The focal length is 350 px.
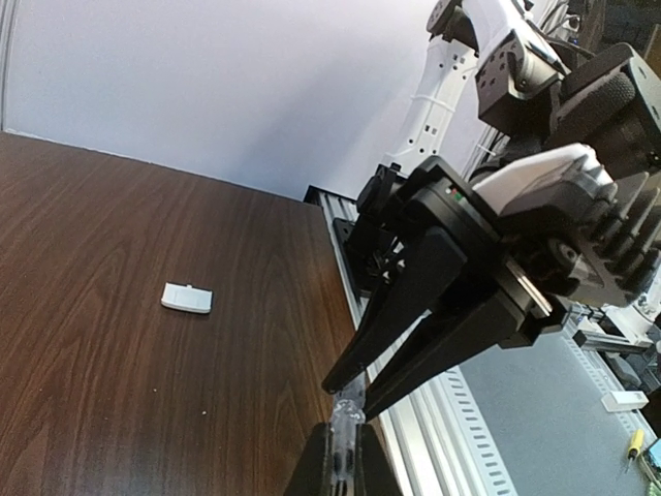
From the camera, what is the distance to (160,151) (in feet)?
1.902

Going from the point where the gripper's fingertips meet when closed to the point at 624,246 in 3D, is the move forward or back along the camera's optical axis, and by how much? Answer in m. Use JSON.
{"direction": "back", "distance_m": 0.034}

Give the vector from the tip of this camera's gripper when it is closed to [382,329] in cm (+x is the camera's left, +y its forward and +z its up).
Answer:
(-1.6, 4.0, 2.5)

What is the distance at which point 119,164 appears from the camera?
488 millimetres

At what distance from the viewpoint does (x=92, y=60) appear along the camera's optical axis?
457mm

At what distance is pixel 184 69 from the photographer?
510mm

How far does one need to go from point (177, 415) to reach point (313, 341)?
16.0cm

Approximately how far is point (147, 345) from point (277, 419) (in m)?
0.126

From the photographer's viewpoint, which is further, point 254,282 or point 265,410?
point 254,282

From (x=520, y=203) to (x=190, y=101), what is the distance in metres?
0.613

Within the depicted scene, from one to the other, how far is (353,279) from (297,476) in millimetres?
393

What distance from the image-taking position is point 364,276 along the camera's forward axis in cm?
47.2

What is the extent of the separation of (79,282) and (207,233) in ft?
0.609

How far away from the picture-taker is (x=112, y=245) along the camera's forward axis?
1.106 feet

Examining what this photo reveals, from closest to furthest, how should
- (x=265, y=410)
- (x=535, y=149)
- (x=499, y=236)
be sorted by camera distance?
1. (x=499, y=236)
2. (x=535, y=149)
3. (x=265, y=410)

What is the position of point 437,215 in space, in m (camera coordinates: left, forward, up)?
(-0.039, 0.133, 0.017)

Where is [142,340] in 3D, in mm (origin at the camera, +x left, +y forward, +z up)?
(170, 261, -71)

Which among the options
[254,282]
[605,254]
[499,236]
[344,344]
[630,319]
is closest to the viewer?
[605,254]

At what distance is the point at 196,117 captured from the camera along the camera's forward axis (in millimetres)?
561

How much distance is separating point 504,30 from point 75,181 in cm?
55.6

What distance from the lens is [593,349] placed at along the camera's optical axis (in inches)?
22.96

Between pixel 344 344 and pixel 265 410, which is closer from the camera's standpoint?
pixel 265 410

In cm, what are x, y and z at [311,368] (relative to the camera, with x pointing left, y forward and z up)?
(2.6, 31.7, -10.4)

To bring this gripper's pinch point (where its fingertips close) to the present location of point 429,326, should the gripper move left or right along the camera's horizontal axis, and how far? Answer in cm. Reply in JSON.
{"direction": "right", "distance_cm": 3.6}

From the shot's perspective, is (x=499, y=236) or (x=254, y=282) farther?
(x=254, y=282)

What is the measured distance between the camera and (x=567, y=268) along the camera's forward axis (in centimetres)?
9.1

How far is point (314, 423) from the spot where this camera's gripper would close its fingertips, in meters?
0.193
